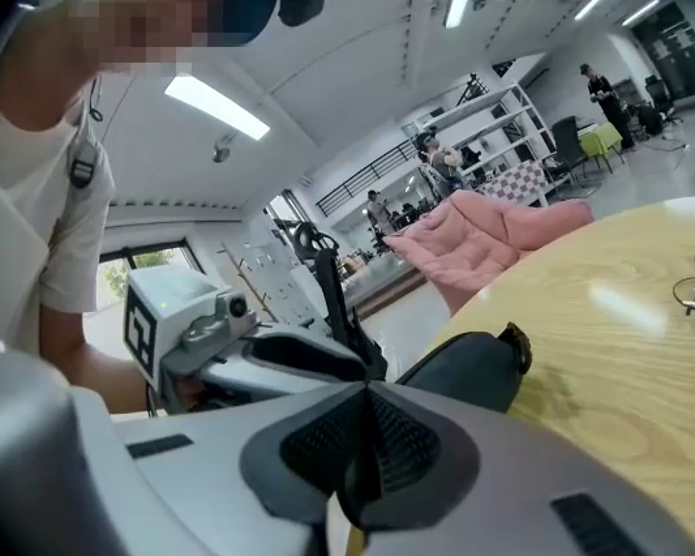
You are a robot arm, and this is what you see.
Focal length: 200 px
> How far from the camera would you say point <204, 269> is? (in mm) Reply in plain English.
Close to 2646 mm.
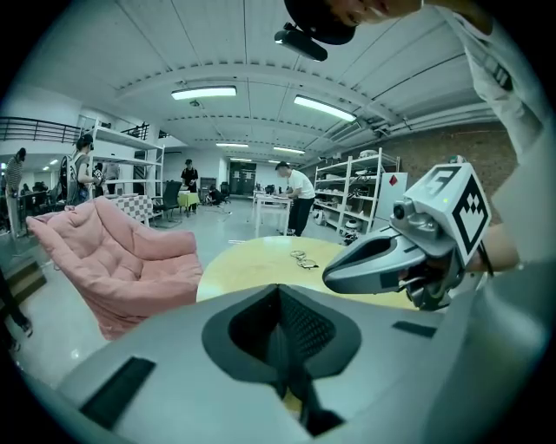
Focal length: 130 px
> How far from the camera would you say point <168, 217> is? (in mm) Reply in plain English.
Close to 3105 mm.
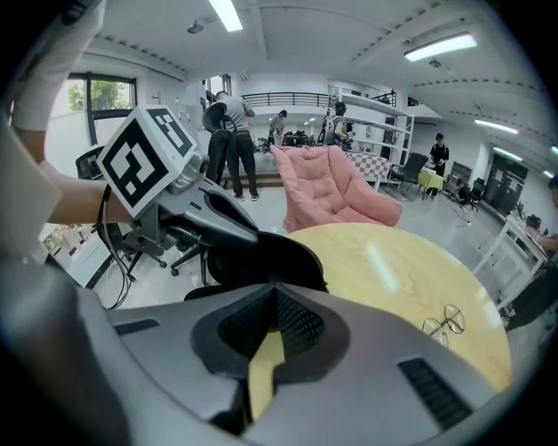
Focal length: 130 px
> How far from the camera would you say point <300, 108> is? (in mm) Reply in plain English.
Close to 5707 mm.
